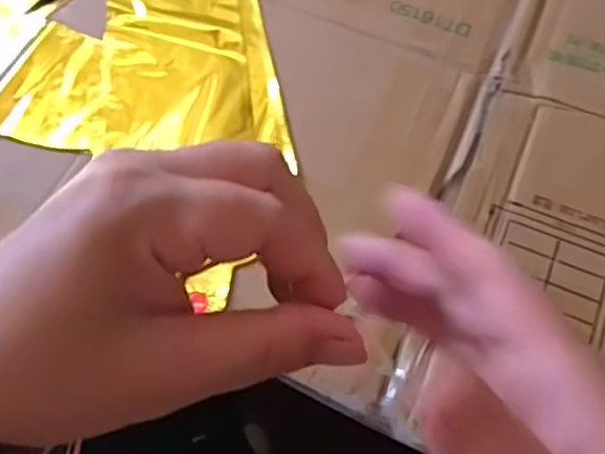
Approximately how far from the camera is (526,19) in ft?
1.617

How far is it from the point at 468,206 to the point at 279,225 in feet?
0.894

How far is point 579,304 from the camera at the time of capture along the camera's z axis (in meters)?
0.402

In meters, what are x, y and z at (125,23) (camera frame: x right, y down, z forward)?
(-0.134, -0.155, 0.494)

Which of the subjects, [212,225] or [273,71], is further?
[273,71]

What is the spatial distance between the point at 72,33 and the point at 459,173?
0.305 metres

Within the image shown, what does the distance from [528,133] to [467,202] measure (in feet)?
0.229

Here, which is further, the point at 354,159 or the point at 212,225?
the point at 354,159

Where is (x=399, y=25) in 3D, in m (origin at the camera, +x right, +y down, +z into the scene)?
(0.075, -0.154, 0.495)

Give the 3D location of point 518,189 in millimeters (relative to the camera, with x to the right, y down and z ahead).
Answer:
(141, -26, 433)

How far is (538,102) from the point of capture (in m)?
0.457

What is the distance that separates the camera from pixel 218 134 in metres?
0.453

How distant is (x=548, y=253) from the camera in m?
0.414

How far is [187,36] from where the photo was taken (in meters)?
0.493

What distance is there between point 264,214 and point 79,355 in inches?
2.28

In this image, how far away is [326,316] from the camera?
189mm

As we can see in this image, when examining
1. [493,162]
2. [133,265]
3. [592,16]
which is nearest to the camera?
[133,265]

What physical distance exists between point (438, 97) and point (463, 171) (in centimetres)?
6.2

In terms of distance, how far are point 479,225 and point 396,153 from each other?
0.073 metres

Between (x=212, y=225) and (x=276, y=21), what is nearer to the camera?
(x=212, y=225)

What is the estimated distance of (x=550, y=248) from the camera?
41.5cm

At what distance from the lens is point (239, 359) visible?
18.1 cm

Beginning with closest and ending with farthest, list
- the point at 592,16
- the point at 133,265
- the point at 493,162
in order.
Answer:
1. the point at 133,265
2. the point at 493,162
3. the point at 592,16
